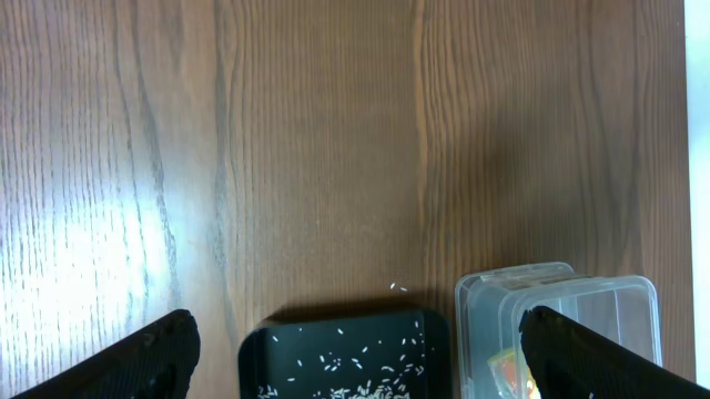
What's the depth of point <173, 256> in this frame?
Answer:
The camera depth at point <173, 256> is 0.324 metres.
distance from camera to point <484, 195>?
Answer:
Relative to the camera, point <484, 195> sits at a depth of 0.386 metres.
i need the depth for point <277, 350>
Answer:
Seen from the camera, point <277, 350> lies at a depth of 0.337 metres.
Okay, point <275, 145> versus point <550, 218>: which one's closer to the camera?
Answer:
Of point <550, 218> and point <275, 145>, the one nearer the lens is point <275, 145>.
